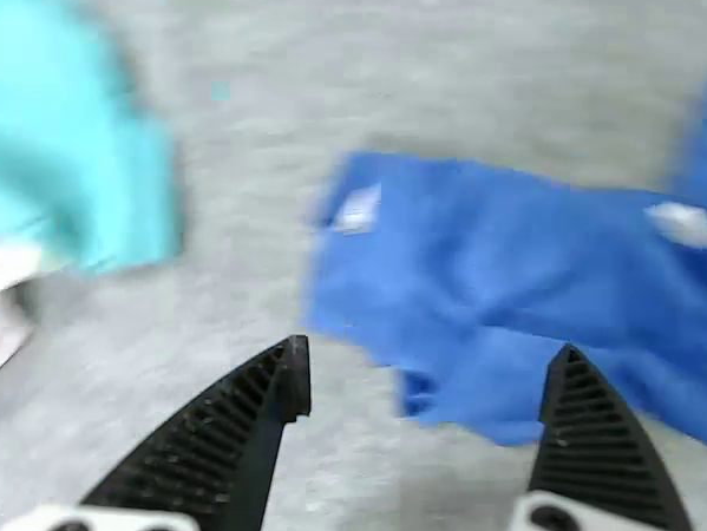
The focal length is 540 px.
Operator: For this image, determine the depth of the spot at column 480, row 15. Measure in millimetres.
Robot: 258 mm
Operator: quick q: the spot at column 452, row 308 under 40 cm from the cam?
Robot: yes
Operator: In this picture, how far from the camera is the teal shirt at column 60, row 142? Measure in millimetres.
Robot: 251 mm
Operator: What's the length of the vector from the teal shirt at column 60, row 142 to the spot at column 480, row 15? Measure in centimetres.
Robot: 20.8 cm
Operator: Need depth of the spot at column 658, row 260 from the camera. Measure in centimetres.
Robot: 27.5 cm
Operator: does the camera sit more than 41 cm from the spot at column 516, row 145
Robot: no
